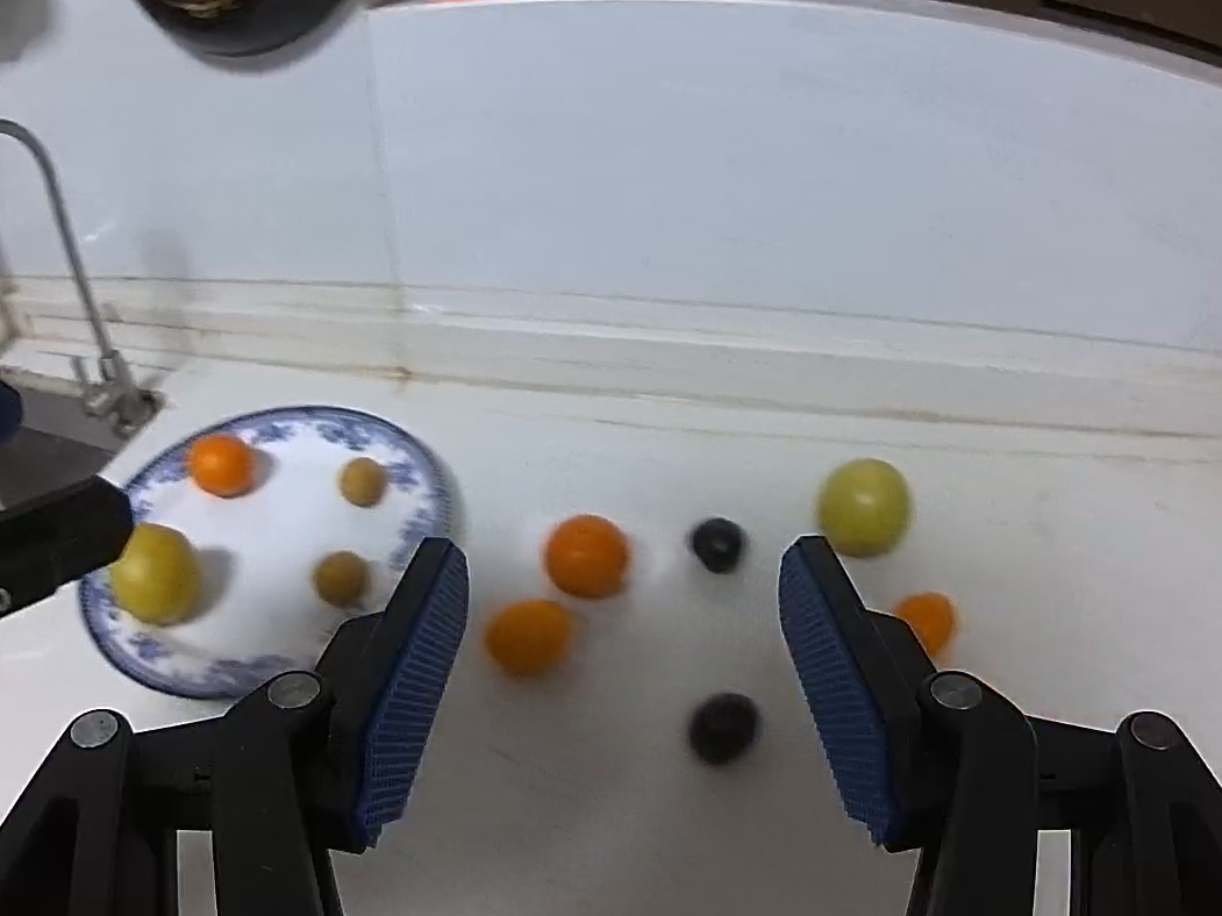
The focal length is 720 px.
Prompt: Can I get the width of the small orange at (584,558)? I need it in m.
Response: 0.038m.

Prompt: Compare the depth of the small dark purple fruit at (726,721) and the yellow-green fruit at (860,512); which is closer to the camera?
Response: The small dark purple fruit.

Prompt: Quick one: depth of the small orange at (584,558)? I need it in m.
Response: 0.310m.

